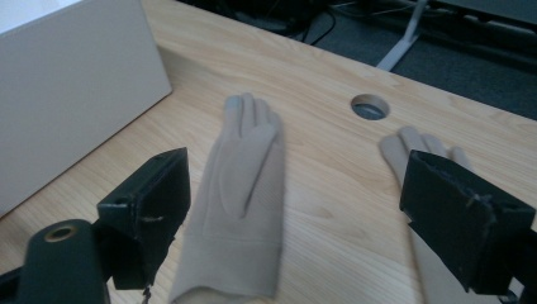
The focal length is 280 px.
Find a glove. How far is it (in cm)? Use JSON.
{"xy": [228, 267], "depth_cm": 23.5}
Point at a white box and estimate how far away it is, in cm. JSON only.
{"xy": [84, 79], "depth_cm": 27.2}
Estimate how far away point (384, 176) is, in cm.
28.8
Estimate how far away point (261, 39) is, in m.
0.461
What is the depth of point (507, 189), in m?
0.276
